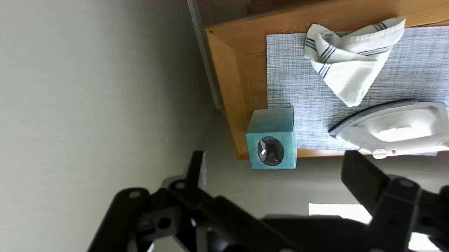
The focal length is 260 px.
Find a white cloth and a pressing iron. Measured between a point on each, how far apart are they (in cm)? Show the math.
White cloth: at (346, 58), depth ≈ 55.0 cm
Pressing iron: at (401, 127), depth ≈ 60.0 cm
Gap in the image plane ≈ 21.1 cm
Depth gap = 60.0 - 55.0 = 5.0 cm
Distance = sqrt(gap in the image plane^2 + depth gap^2) = sqrt(21.1^2 + 5.0^2) = 21.7 cm
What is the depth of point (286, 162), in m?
0.666
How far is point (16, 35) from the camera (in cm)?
44.3
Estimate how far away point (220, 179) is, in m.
0.938
